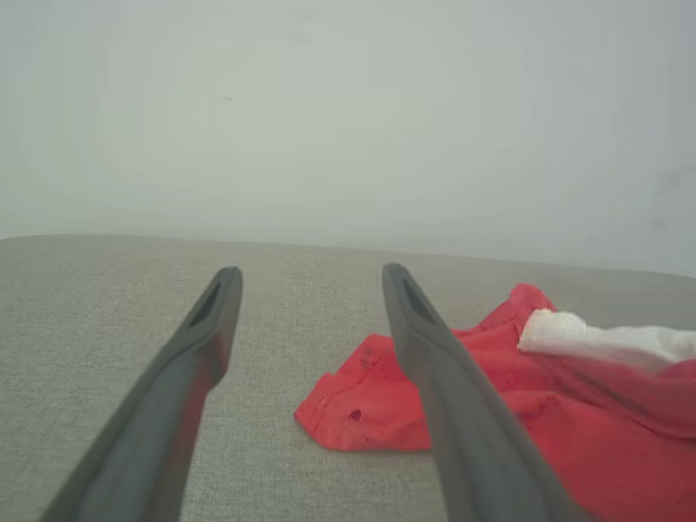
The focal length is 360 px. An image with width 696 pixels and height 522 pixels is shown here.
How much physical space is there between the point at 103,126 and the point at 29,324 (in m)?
0.388

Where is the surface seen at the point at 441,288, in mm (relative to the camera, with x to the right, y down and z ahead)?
(104, 30, 408)

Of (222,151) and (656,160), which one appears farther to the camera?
(656,160)

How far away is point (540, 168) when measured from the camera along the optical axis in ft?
2.116

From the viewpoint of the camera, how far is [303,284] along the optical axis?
0.377 metres

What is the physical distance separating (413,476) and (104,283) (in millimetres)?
324

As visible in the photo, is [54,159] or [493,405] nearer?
[493,405]

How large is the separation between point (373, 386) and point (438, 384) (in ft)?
0.620

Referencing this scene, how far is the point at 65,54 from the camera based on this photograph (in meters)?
0.472

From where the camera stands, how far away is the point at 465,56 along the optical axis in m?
0.542

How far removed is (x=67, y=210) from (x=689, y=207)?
47.05 inches

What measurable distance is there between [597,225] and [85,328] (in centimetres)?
84.5

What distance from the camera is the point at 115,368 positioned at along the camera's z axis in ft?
0.820

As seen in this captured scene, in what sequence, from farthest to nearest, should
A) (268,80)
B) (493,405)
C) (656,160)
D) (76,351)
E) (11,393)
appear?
(656,160) → (268,80) → (76,351) → (11,393) → (493,405)

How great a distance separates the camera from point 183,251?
1.368ft

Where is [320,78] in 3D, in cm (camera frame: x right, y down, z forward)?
(-4.2, -28.0, 53.2)

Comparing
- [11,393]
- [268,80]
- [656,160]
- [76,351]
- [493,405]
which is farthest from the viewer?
[656,160]

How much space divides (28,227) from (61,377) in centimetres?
54.2

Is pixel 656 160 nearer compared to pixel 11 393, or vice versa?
pixel 11 393

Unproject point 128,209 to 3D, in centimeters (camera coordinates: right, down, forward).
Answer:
(-38.9, -9.1, 60.0)

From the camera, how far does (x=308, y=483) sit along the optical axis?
8.02 inches

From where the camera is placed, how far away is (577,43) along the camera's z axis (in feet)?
1.814

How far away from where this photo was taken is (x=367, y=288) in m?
0.386
